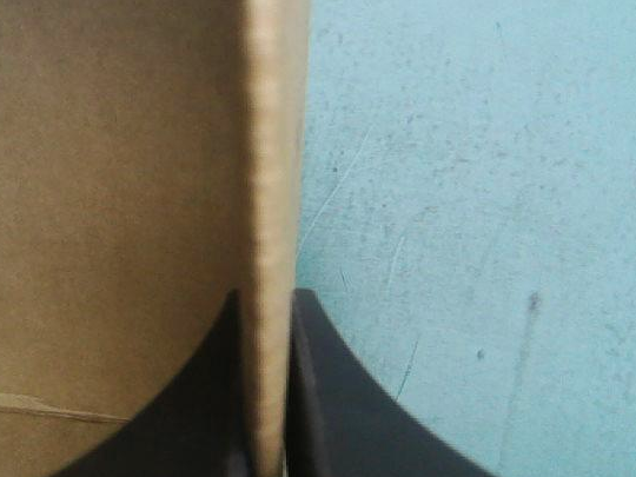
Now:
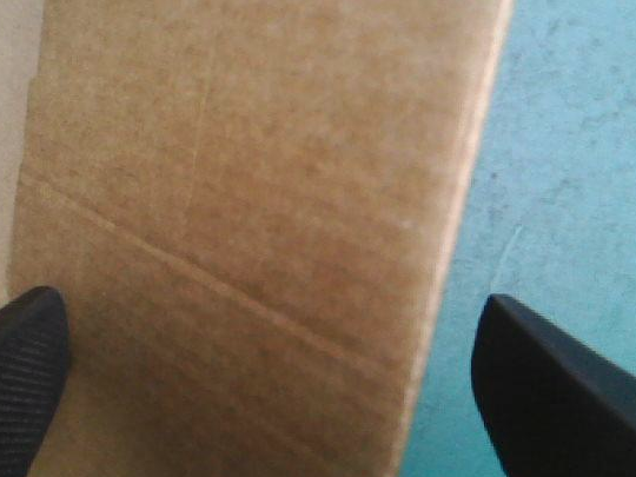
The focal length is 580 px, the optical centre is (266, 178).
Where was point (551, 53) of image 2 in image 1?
[410, 134]
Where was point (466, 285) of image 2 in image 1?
[374, 274]
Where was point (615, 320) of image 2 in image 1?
[469, 295]
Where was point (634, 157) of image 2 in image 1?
[466, 192]
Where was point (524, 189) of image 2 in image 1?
[403, 212]
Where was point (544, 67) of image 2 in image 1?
[407, 141]
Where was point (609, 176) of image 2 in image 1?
[453, 204]
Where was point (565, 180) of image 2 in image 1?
[427, 207]
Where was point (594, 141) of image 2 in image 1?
[441, 183]
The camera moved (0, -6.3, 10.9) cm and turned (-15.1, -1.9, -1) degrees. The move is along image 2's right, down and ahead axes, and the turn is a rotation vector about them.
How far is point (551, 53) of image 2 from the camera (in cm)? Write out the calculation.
In image 1: (410, 134)
Lens distortion: small
Without the rotation = (410, 134) rotated by (15.1, 1.9, 1) degrees = (442, -25)
Parallax in x = 442 - 551 = -109 px
Pixels from centre = 442 - 266 = 176 px
Depth = (focal length · move right - pixels from centre · move ahead) / parallax = (580 · 0 - 176 · 10.9) / (-109) = (0 - 1918.4) / (-109) = -1918.4 / (-109) = 17.6 cm
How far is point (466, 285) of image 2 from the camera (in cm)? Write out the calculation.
In image 1: (374, 274)
Lens distortion: small
Without the rotation = (374, 274) rotated by (15.1, 1.9, 1) degrees = (393, 122)
Parallax in y = 122 - 285 = -163 px
Pixels from centre = 122 - 178 = -56 px
Depth = (focal length · move down - pixels from centre · move ahead) / parallax = (580 · (-6.3) - (-56) · 10.9) / (-163) = (-3654 - (-610.4)) / (-163) = -3043.6 / (-163) = 18.7 cm
